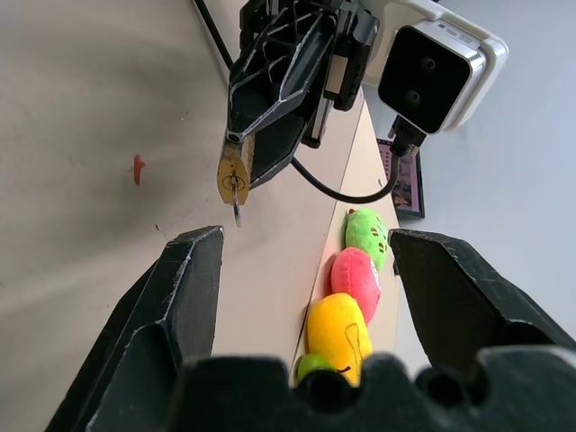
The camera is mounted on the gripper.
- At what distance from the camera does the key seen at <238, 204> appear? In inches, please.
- approximately 4.8 in
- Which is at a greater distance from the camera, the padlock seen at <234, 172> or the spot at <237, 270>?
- the spot at <237, 270>
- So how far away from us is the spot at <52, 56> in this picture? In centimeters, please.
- approximately 15.4 cm
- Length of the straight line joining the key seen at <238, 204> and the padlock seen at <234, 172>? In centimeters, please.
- approximately 1.3 cm
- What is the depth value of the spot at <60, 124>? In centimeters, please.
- approximately 15.4 cm
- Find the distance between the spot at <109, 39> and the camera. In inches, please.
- approximately 7.1 in
